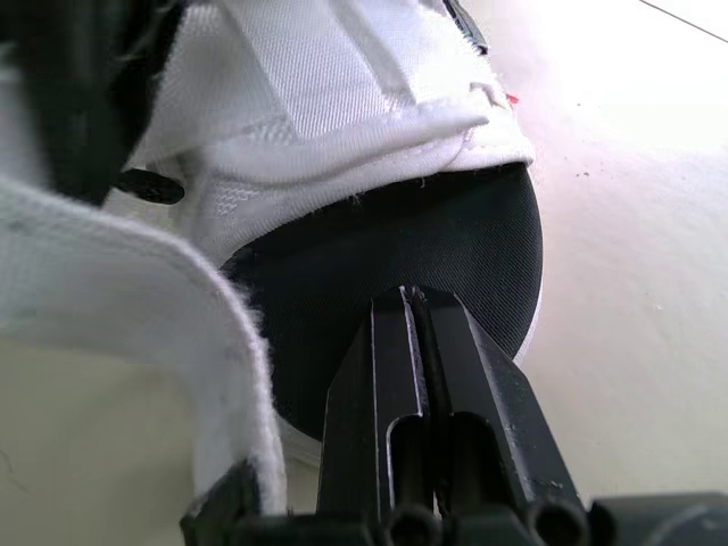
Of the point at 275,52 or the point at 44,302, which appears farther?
the point at 275,52

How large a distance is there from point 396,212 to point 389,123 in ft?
0.092

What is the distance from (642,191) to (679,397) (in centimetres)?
7.4

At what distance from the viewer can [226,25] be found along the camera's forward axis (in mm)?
94

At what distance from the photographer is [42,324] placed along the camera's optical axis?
0.065m

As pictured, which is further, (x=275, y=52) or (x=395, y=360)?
(x=275, y=52)

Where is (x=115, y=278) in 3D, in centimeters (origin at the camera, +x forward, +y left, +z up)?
(6.2, 3.6, -0.1)

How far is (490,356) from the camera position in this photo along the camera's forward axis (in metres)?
0.069

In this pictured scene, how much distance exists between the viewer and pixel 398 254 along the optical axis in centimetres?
10.9

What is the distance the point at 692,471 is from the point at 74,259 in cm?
13.9

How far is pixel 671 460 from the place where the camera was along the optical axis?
10.9cm

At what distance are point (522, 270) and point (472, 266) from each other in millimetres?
13

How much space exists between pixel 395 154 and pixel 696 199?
0.126 metres

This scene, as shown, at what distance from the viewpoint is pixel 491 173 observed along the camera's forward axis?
11.9cm

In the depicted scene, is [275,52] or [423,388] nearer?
[423,388]

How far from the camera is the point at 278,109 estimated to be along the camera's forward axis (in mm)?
86

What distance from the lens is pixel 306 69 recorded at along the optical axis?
0.300 feet

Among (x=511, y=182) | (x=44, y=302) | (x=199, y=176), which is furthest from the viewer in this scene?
(x=511, y=182)

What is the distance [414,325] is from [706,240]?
0.406ft

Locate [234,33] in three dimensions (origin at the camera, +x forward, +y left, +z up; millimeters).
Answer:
(94, 28, 52)

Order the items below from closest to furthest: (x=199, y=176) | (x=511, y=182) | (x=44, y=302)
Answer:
(x=44, y=302), (x=199, y=176), (x=511, y=182)

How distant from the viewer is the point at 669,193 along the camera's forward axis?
0.508 ft

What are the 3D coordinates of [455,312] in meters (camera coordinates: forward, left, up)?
(0.080, -0.016, -0.007)
